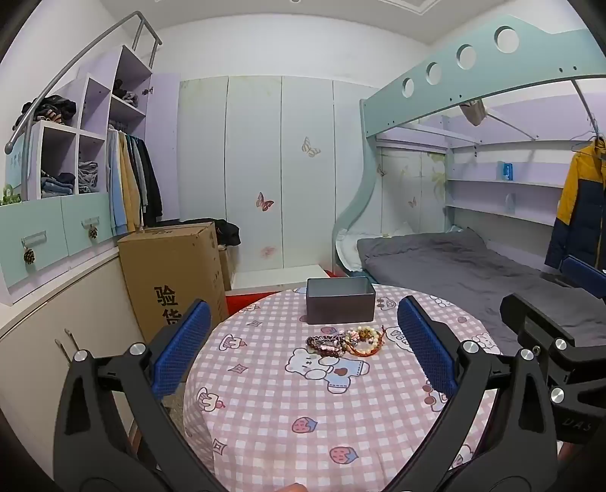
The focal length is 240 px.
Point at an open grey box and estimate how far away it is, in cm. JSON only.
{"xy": [340, 305], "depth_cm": 45.1}
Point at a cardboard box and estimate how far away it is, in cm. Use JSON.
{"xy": [174, 273], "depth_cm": 88.3}
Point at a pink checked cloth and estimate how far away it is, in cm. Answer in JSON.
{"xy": [295, 416], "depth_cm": 23.3}
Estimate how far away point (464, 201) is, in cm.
170.4
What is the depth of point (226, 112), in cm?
144.2
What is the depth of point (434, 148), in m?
1.777
